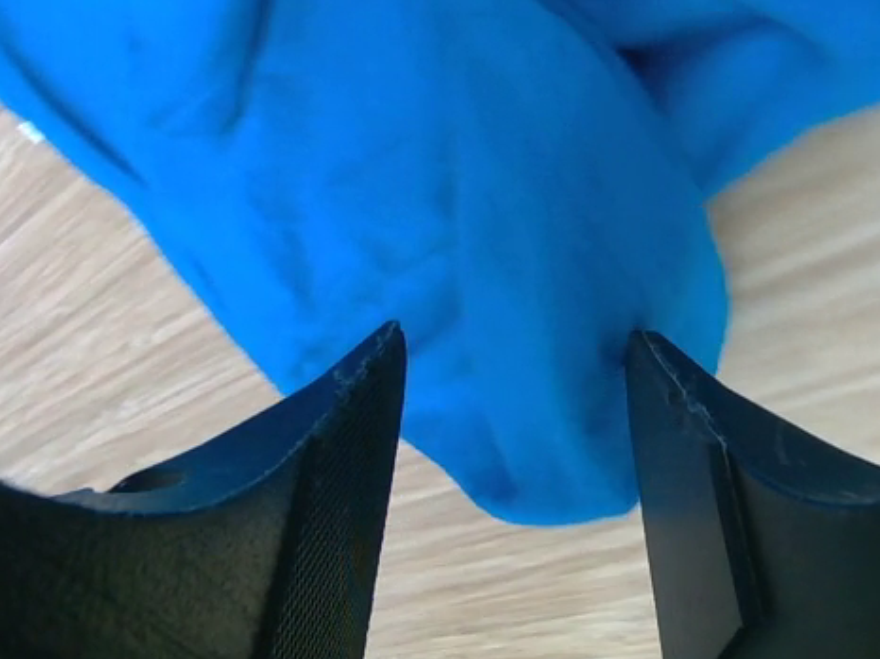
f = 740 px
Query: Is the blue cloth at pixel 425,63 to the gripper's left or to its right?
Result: Looks like left.
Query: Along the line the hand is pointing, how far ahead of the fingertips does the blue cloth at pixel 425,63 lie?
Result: Roughly 55 mm.
